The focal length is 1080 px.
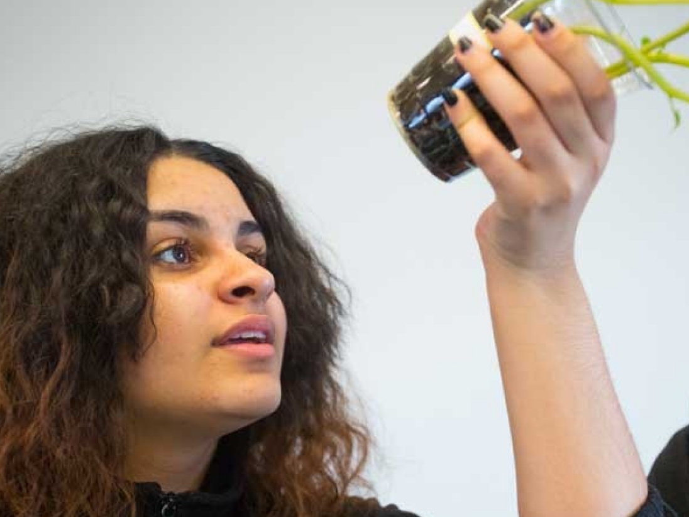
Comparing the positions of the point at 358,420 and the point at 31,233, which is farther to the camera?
the point at 358,420

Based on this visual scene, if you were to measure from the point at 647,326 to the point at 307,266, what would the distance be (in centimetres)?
93

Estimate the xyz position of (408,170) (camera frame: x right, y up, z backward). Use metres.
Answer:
(0.10, 0.14, -1.75)

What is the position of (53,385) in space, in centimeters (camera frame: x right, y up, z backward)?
(-26, -12, -100)

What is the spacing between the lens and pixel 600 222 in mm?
1894

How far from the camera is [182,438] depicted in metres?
1.03

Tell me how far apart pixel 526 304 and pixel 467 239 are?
1103 mm

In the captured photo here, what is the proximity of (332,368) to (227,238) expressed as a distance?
1.12ft

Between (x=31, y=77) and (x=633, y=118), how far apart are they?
1.02 metres

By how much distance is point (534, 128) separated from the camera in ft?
1.85

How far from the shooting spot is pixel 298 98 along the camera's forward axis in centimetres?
168

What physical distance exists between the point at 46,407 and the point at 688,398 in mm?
1375

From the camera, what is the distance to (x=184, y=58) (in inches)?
64.4

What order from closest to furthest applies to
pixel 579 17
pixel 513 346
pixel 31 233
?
pixel 579 17
pixel 513 346
pixel 31 233

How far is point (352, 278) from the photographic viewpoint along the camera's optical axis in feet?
5.65

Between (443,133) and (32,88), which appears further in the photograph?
(32,88)

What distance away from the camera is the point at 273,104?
1.67m

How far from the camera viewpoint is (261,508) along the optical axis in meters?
1.15

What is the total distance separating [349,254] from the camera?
5.64 feet

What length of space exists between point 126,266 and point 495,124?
50 cm

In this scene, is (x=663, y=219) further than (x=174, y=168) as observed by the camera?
Yes

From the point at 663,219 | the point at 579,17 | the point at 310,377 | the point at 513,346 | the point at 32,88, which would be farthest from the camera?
the point at 663,219

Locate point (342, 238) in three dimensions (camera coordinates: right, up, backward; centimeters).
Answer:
(0, 3, -171)
